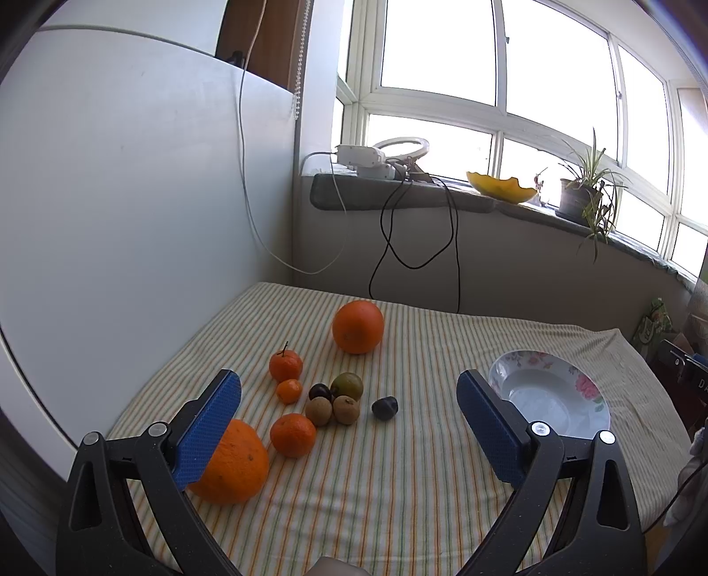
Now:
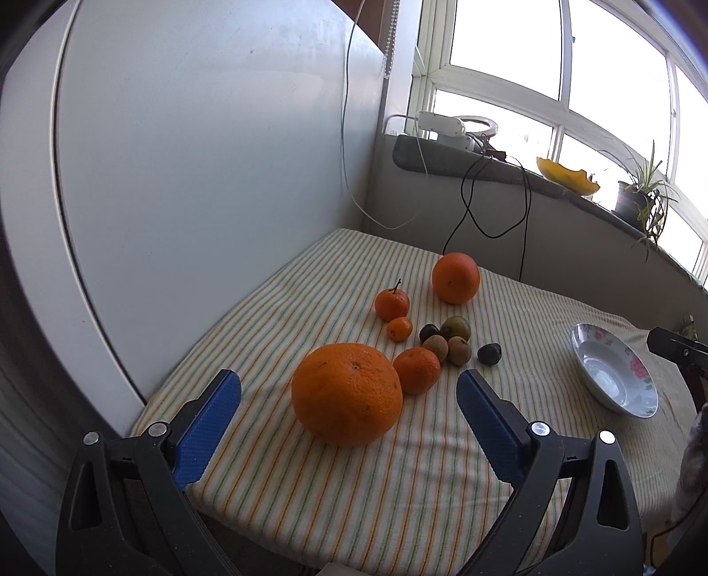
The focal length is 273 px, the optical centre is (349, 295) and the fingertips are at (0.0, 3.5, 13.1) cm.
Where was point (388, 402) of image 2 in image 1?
[241, 472]
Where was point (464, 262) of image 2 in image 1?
[361, 311]
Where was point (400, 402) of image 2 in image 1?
[263, 469]
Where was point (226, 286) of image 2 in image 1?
[140, 361]
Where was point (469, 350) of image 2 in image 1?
[356, 409]
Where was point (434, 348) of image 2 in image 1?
[313, 412]
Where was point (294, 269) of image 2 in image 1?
[206, 334]
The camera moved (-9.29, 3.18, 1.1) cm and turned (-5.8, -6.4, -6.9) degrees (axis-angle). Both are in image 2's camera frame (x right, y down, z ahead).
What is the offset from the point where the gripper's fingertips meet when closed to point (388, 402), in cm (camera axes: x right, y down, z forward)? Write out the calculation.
Match in image 1: (241, 472)
Lens distortion: too large to triangulate
Depth by eye ≈ 15.4 cm
Right of the camera ≈ 2.4 cm
Down from the camera ≈ 6.4 cm
From the fingertips = (right, down, depth) - fingertips = (2.4, 6.4, 15.4) - (0.0, 3.5, 13.1) = (2.4, 2.9, 2.3) cm
Between the fingers? no
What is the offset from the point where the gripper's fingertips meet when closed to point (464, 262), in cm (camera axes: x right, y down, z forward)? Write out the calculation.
Match in image 1: (361, 311)
Lens distortion: too large to triangulate
Depth by eye ≈ 31.3 cm
Right of the camera ≈ 14.2 cm
Down from the camera ≈ -4.0 cm
From the fingertips = (right, down, depth) - fingertips = (14.2, -4.0, 31.3) - (0.0, 3.5, 13.1) = (14.2, -7.5, 18.2) cm
Between the fingers? no
